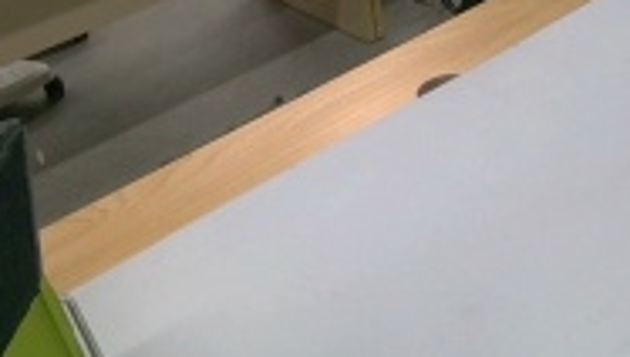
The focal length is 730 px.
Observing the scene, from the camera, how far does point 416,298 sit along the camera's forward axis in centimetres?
36.7

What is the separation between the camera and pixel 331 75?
1785mm

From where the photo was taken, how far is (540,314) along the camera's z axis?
348 mm

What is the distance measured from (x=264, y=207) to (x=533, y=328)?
0.555 ft

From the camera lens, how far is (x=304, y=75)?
1806 mm

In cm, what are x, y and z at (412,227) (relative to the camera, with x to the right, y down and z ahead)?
(5.3, 2.6, 40.6)

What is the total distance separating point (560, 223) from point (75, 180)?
1.382 metres

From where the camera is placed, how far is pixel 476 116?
0.475 meters

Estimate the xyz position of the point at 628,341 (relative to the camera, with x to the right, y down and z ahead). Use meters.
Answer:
(0.136, 0.070, 0.330)

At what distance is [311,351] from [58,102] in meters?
1.700

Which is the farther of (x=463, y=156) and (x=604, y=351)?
(x=463, y=156)

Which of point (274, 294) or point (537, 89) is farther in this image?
point (537, 89)

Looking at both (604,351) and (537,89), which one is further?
(537,89)

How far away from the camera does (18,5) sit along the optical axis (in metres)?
1.324

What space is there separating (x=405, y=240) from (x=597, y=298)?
99 mm

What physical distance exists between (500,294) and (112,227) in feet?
0.827

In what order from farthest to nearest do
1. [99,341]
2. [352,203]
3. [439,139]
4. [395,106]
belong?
1. [395,106]
2. [439,139]
3. [352,203]
4. [99,341]

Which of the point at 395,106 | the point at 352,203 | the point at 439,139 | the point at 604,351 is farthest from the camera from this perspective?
the point at 395,106

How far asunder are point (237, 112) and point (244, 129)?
3.891ft

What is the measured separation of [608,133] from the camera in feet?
1.448

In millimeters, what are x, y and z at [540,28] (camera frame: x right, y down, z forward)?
(182, -122, 585)

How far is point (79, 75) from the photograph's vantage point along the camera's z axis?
1.996 meters

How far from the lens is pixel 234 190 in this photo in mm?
490
